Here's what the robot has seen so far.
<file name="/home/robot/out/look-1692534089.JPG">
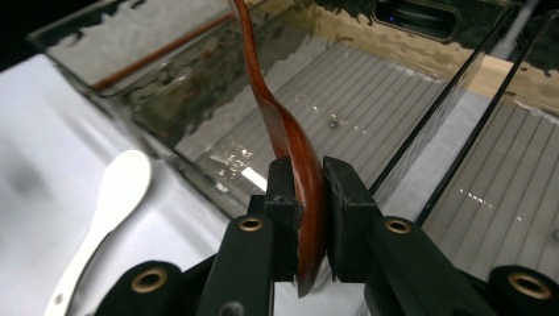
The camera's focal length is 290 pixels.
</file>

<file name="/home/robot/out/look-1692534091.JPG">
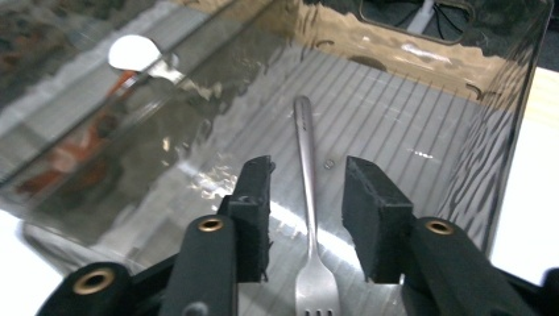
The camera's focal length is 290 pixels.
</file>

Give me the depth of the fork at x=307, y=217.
18.2 cm
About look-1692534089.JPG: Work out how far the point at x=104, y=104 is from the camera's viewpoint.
21.6 cm
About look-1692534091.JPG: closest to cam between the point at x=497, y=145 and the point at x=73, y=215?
the point at x=497, y=145
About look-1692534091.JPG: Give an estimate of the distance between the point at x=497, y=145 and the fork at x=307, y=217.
10.6 cm
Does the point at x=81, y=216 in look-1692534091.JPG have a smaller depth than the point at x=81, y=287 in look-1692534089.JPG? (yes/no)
yes
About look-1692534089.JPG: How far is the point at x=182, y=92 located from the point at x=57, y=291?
16.9 cm
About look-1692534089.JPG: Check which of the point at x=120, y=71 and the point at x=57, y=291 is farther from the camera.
the point at x=120, y=71
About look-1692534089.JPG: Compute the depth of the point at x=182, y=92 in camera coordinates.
22.6 cm
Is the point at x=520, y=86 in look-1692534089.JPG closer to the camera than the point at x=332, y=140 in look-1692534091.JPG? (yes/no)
no
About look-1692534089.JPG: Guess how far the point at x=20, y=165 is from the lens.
27.9 cm
